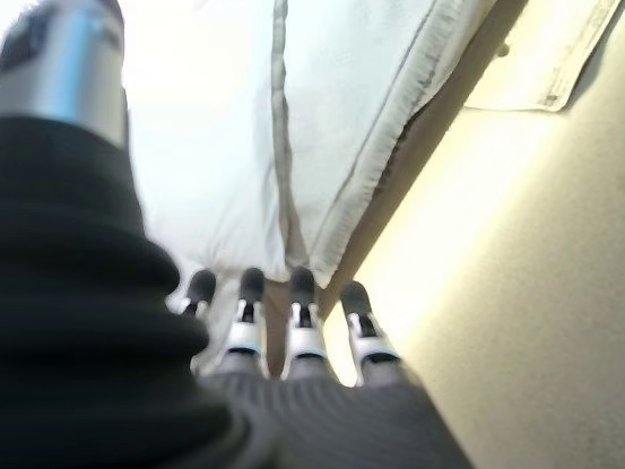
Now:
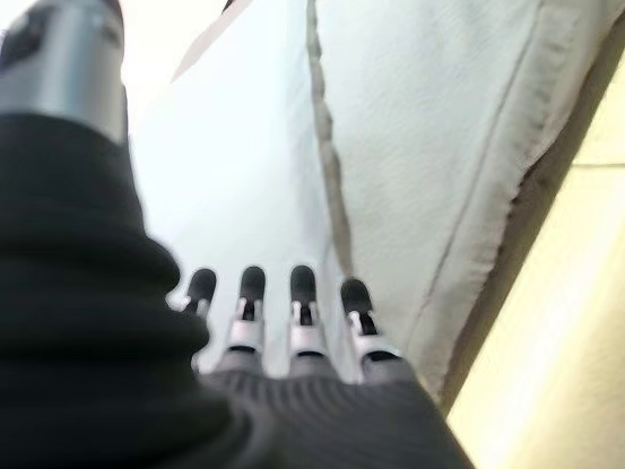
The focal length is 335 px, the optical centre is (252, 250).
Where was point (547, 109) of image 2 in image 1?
[434, 68]
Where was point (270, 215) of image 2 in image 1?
[237, 144]
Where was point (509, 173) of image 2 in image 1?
[397, 117]
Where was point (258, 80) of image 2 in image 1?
[239, 33]
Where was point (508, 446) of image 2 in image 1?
[399, 315]
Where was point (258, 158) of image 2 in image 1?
[232, 100]
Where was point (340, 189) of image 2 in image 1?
[286, 128]
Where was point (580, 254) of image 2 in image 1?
[477, 183]
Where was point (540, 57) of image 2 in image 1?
[434, 26]
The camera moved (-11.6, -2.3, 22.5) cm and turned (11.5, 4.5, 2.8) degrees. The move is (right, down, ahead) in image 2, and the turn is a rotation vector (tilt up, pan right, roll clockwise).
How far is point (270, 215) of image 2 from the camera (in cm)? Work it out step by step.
Same point in image 1: (237, 144)
Lens distortion: small
Without the rotation = (237, 144) rotated by (-11.5, -4.5, -2.8) degrees = (208, 215)
Parallax in x = 208 − 270 = -62 px
Pixels from centre = 208 − 252 = -44 px
Depth = (focal length × move right − pixels from centre × move ahead) / parallax = (335 × (-11.6) − (-44) × 22.5) / (-62) = (-3886 − (-990)) / (-62) = -2896 / (-62) = 46.7 cm
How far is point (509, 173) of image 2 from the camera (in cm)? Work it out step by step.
Same point in image 1: (397, 117)
Lens distortion: small
Without the rotation = (397, 117) rotated by (-11.5, -4.5, -2.8) degrees = (355, 187)
Parallax in x = 355 − 509 = -154 px
Pixels from centre = 355 − 252 = 103 px
Depth = (focal length × move right − pixels from centre × move ahead) / parallax = (335 × (-11.6) − 103 × 22.5) / (-154) = (-3886 − 2317.5) / (-154) = -6203.5 / (-154) = 40.3 cm
